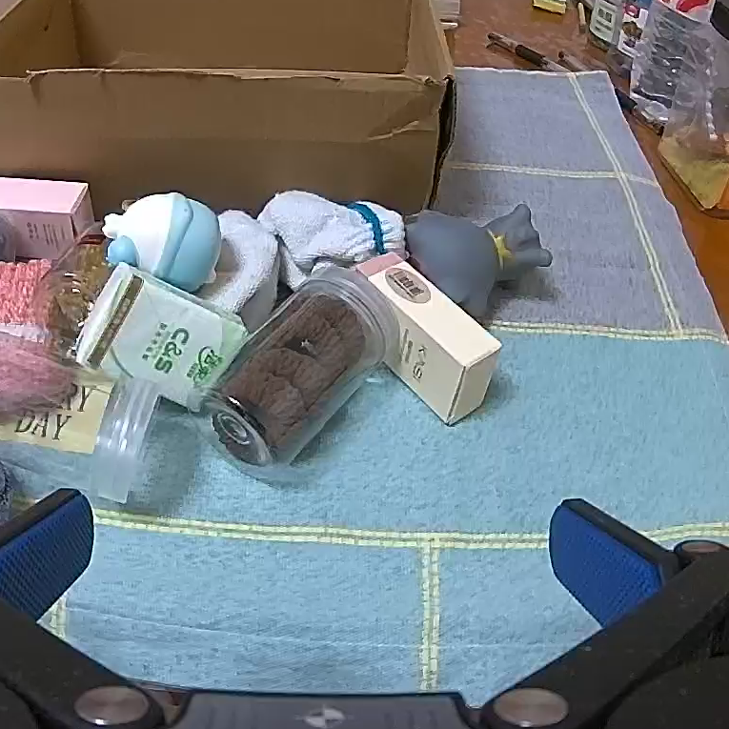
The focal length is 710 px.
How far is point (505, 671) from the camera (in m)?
0.246
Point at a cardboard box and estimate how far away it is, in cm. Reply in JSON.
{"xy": [229, 80], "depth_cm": 34.7}
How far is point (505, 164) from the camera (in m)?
0.482
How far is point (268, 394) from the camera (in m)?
0.291
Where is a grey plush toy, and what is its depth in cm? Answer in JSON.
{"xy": [455, 253], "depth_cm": 35.4}
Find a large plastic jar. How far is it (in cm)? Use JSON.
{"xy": [329, 334], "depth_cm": 31.5}
